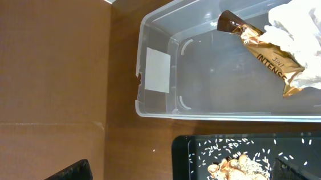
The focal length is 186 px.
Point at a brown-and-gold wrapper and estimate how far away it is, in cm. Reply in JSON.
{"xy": [268, 54], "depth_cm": 26.4}
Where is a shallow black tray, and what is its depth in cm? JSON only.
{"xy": [188, 154], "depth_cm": 37.0}
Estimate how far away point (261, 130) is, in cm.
29.2
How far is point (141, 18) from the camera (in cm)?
52.2
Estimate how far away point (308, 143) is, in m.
0.250
